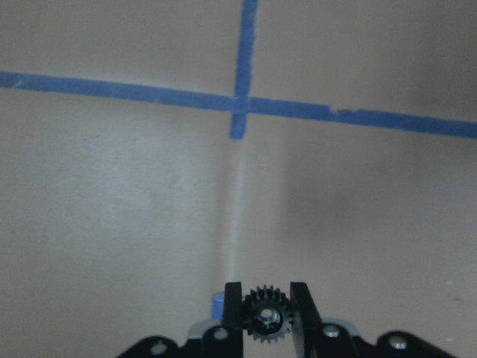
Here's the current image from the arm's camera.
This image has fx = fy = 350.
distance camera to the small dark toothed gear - 14.0 cm.
